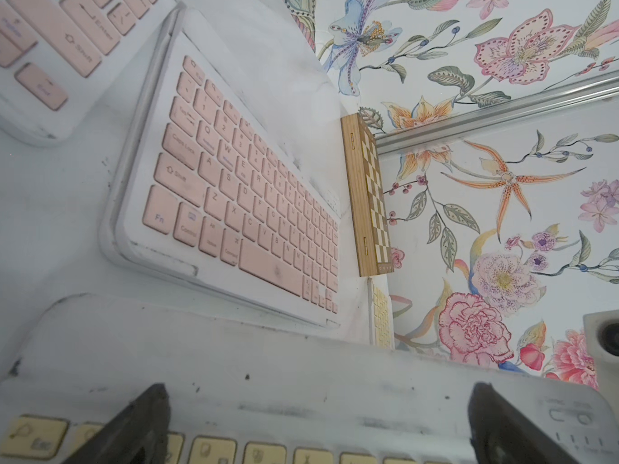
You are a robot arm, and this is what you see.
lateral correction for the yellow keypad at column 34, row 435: left by 75 mm
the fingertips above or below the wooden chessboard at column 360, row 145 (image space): below
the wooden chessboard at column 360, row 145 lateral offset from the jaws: right by 59 mm
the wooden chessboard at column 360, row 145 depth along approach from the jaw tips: 417 mm
